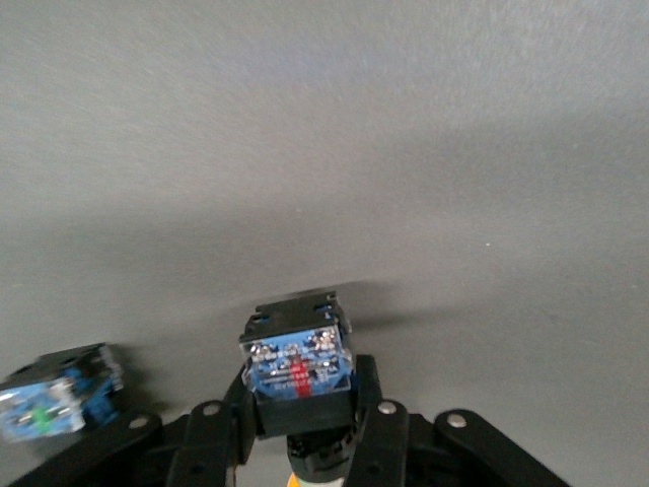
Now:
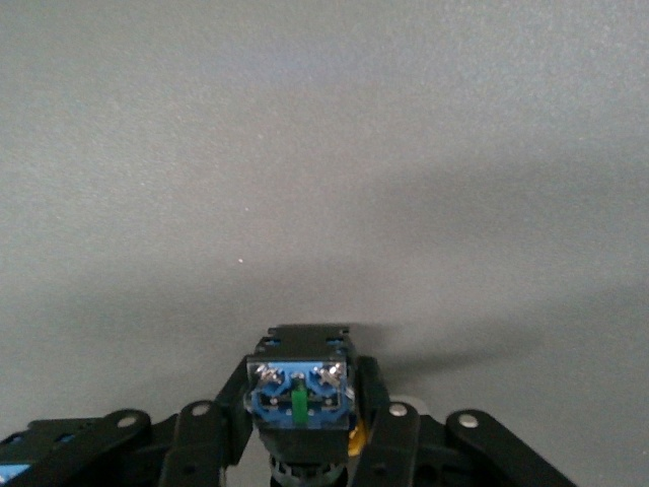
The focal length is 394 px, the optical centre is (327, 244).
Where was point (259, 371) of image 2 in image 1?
moved
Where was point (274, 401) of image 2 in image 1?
moved
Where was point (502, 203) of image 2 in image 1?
[232, 255]
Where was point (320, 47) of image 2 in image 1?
[64, 103]
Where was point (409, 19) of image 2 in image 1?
[142, 87]
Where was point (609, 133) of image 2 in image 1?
[321, 205]
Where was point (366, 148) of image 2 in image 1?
[112, 198]
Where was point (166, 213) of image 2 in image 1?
out of view
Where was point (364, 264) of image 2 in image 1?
[119, 295]
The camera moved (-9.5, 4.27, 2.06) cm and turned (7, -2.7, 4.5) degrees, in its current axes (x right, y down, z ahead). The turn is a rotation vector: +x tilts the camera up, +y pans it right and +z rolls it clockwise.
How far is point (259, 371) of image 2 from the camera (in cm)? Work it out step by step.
In image 1: it moved, so can't triangulate
Estimated depth ~ 13.0 cm
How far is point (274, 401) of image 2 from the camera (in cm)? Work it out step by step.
In image 1: it moved, so can't triangulate
Estimated depth ~ 12.9 cm
